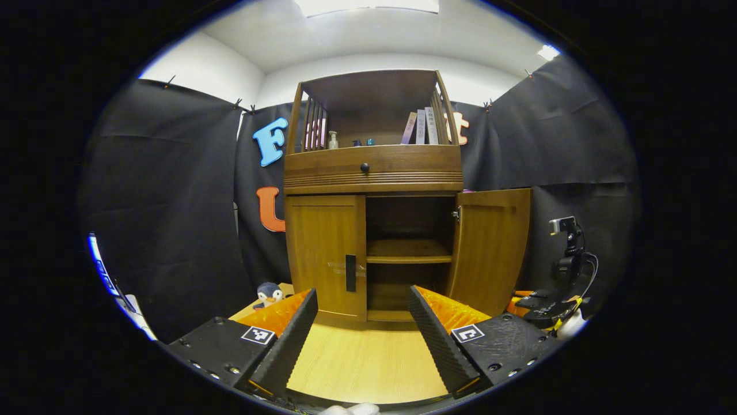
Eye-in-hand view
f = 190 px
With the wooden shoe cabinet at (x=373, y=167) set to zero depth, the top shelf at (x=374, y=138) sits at 13 in.
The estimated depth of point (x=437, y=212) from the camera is 31 in.
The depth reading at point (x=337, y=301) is 21 in.
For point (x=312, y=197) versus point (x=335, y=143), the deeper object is point (x=335, y=143).
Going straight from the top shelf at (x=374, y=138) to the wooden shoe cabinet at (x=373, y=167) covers 17 in.
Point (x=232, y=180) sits 36 in from the camera.
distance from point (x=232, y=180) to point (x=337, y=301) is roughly 39 in
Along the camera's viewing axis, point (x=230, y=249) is 34 in out.
